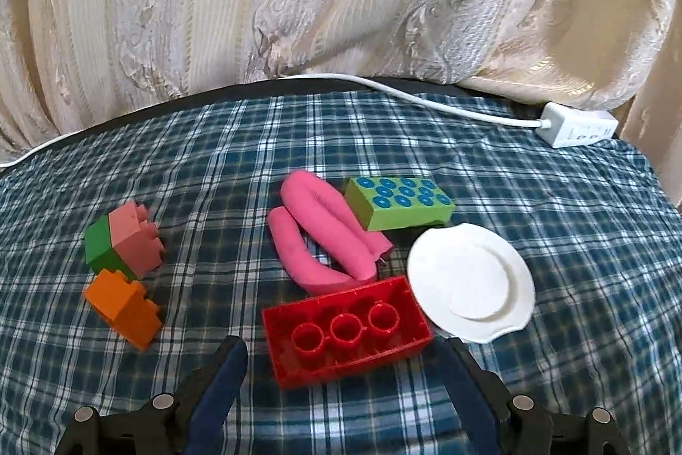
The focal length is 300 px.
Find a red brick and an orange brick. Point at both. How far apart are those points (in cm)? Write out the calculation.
Red brick: pixel (346, 333), depth: about 12.0 cm
Orange brick: pixel (125, 309), depth: about 10.9 cm
Gap in the image plane: about 9.8 cm
Depth gap = 12.0 - 10.9 = 1.1 cm
Straight-line distance = sqrt(gap in the image plane^2 + depth gap^2) = sqrt(9.8^2 + 1.1^2) = 9.9 cm
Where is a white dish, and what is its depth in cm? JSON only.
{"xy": [471, 283], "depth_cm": 13.3}
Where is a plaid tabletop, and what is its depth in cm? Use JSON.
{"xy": [512, 181], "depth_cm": 21.1}
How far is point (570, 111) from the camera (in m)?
0.230
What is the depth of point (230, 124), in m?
0.249
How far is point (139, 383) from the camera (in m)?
0.115
